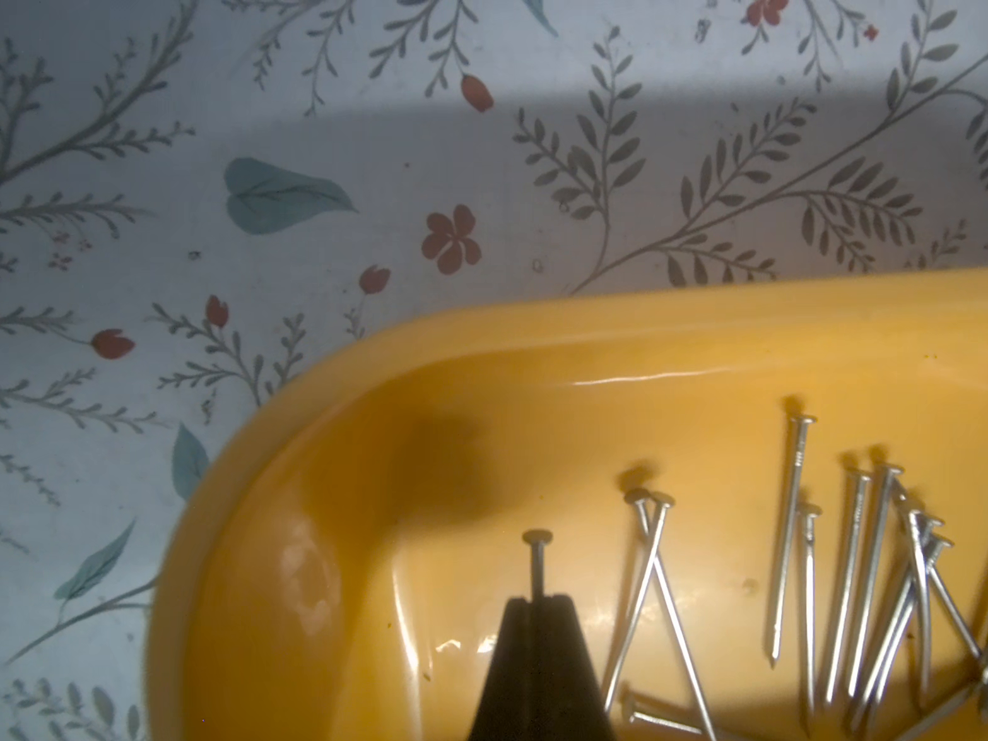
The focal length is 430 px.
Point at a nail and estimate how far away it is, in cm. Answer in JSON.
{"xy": [800, 421], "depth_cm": 12.5}
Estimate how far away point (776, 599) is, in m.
0.13
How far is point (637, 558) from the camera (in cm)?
12.6
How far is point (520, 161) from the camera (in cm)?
11.6
